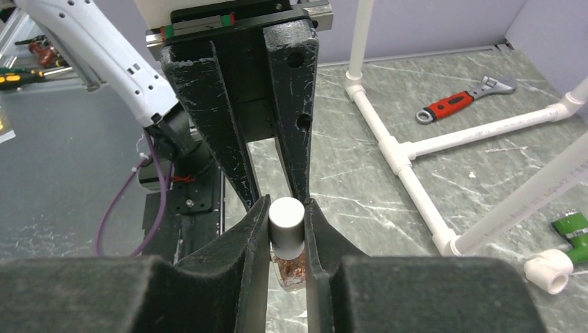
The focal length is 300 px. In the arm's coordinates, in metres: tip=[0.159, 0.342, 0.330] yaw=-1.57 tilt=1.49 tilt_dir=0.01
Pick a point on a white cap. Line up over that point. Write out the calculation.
White cap: pixel (286, 208)
Where the gripper would land: (301, 314)
Gap right in the image ≈ 0.001 m
Gap up in the image ≈ -0.012 m (measured parallel to the ground, though from here the point appears above the landing spot)
Image right, in the arm's axes = (cos(yaw), sin(yaw)) = (cos(-1.57), sin(-1.57)) = (0.001, -1.000)
Image up, in the arm's axes = (-sin(yaw), cos(yaw)) = (1.000, 0.001)
Move = gap right * image right + gap up * image up = 0.001 * (0.001, -1.000) + (-0.012) * (1.000, 0.001) = (-0.012, -0.001) m
Goal = tip + move = (0.159, 0.342) + (-0.012, -0.001) = (0.147, 0.341) m
Length of the move = sqrt((-0.012)^2 + (-0.001)^2) = 0.012 m
Lined up to begin with (within 0.02 m)? 0.012 < 0.02, so yes
